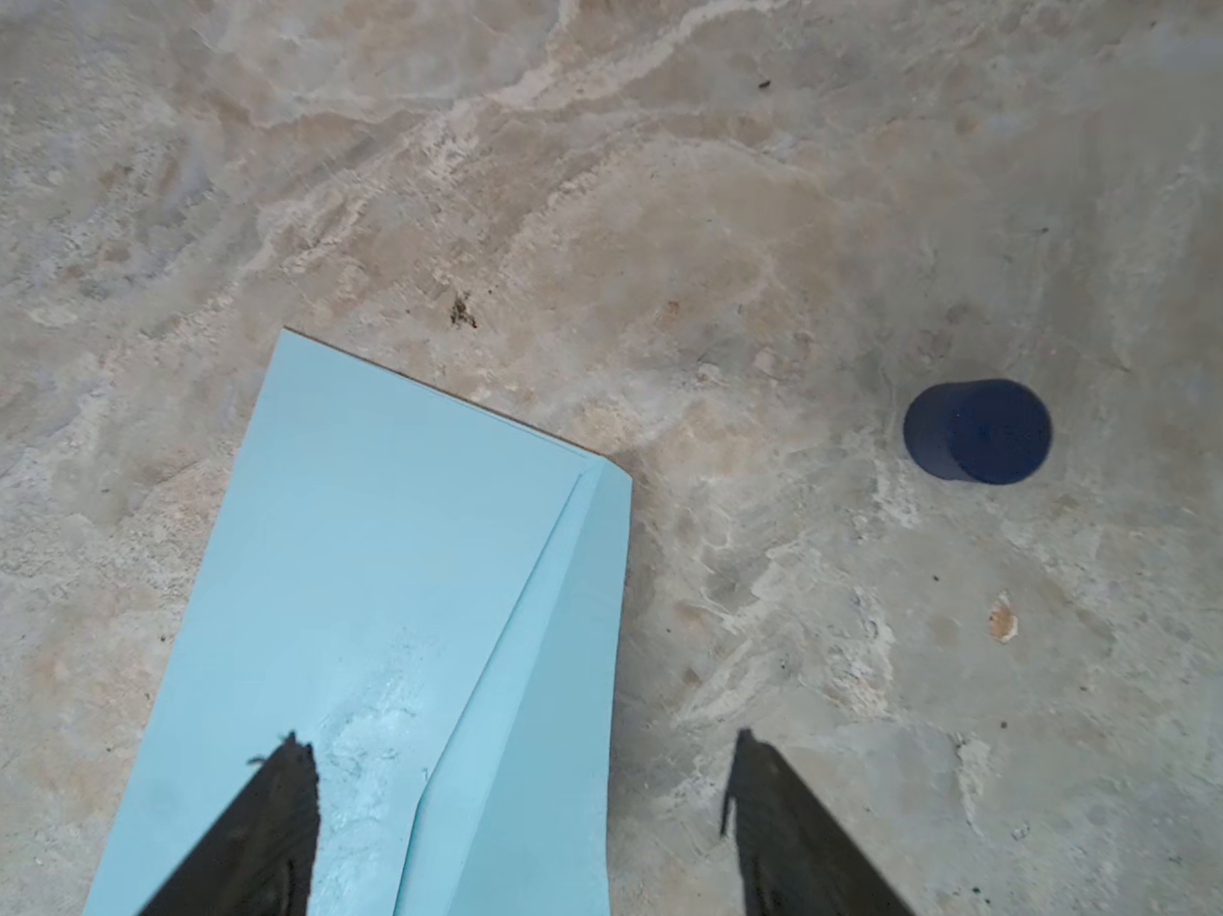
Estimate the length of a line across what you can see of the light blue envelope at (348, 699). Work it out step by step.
True size ≈ 14.3 cm
Edges: (174, 640), (605, 786)
Size in the image = √((605 - 174)² + (786 - 640)²) = 455 px
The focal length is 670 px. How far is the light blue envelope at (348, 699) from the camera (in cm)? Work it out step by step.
Distance = focal length × true size / size in the image = 670 × 14.3 / 455 = 21.1 cm
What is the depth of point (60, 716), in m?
0.23
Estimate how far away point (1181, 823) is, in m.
0.18
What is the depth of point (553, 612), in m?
0.20
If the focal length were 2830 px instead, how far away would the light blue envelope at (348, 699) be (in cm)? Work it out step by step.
Distance = focal length × true size / size in the image = 2830 × 14.3 / 455 = 88.9 cm
